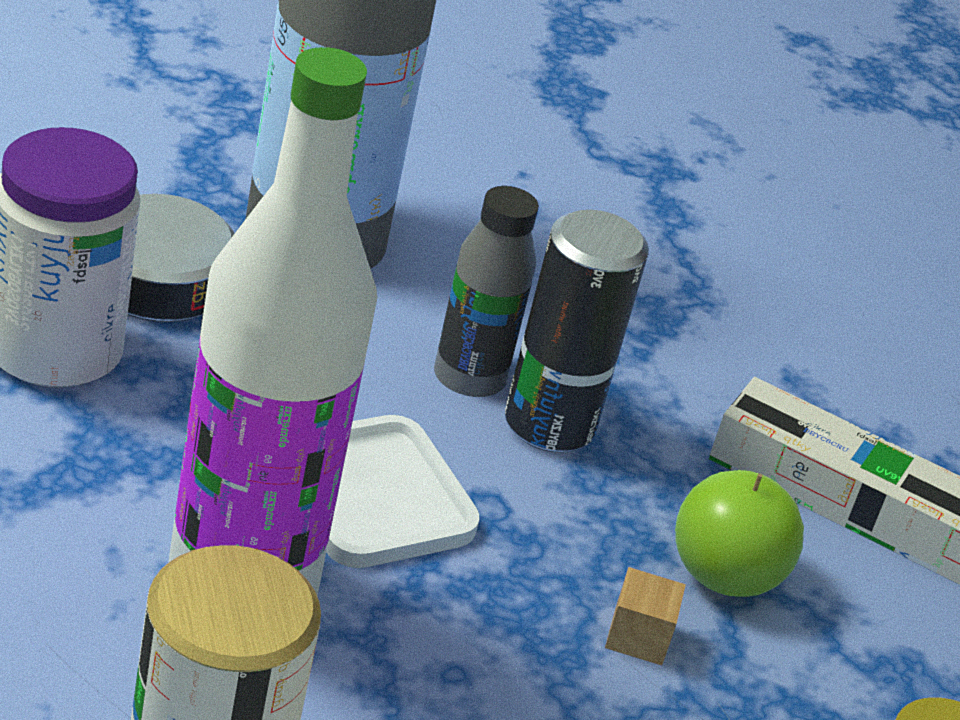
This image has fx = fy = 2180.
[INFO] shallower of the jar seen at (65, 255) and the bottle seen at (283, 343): bottle
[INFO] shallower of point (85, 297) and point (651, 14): point (85, 297)
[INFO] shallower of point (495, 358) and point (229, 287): point (229, 287)
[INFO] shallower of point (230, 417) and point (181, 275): point (230, 417)
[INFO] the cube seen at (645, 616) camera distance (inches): 43
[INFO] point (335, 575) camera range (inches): 44
